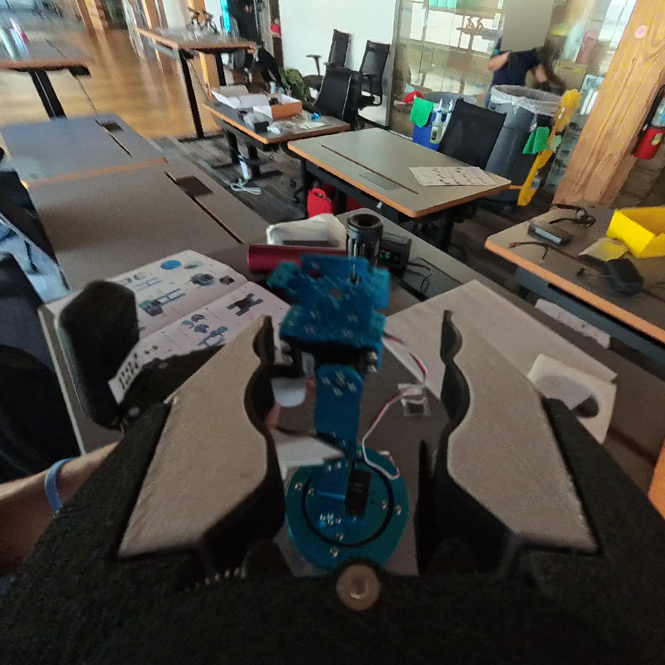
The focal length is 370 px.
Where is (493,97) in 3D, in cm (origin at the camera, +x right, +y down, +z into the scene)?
(133.2, -190.5, 300.2)

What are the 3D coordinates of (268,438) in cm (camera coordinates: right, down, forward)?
(-1.4, 2.4, 8.2)

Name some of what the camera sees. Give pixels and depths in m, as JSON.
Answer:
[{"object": "desk", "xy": [655, 412], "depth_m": 0.505}]

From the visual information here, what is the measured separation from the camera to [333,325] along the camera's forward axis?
0.666 feet

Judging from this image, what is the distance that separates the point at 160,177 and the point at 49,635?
7.523 feet

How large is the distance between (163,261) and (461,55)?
4805 mm

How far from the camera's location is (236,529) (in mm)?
66

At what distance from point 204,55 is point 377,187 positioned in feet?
15.465

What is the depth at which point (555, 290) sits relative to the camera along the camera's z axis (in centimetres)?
130.5

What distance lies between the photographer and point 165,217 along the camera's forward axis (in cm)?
167.5

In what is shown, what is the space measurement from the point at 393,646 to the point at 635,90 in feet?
9.107

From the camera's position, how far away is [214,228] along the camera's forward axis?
1.611 meters

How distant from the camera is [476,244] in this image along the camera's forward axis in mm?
2973

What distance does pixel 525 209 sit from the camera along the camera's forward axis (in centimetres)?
350.1

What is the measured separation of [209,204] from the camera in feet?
5.844
